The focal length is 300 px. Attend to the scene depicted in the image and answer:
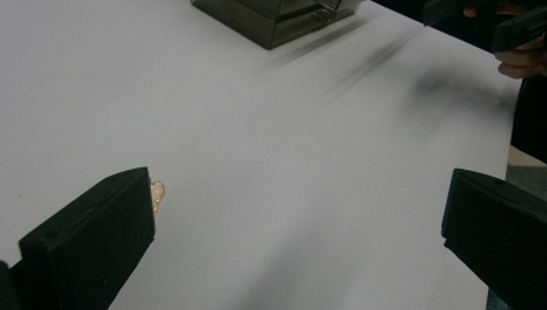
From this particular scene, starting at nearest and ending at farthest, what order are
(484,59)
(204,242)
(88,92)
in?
1. (204,242)
2. (88,92)
3. (484,59)

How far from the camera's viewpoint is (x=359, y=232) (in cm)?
21.1

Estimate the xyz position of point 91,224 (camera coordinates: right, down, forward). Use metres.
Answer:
(-0.039, 0.015, 0.063)

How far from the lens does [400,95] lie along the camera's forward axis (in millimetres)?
348

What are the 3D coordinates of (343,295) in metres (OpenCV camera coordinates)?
(0.042, 0.085, 0.178)

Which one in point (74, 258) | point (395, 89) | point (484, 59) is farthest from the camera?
point (484, 59)

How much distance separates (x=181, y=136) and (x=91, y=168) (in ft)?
0.22

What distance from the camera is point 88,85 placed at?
0.810 feet

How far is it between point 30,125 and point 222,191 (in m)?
0.14

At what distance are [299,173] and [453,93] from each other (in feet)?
0.88

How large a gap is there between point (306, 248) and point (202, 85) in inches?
6.96

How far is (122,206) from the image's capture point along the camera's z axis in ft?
0.24

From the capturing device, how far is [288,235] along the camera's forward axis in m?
0.20

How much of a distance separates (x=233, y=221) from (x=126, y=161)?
87mm

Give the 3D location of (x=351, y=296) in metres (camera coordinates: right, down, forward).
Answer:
(0.047, 0.086, 0.179)

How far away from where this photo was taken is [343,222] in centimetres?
21.3

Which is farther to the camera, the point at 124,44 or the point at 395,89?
the point at 395,89

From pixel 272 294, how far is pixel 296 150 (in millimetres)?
119

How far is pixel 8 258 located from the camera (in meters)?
0.15

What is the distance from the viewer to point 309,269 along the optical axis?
184mm

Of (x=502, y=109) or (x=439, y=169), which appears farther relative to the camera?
(x=502, y=109)

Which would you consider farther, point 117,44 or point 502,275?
point 117,44

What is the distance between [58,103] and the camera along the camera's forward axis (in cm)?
22.7
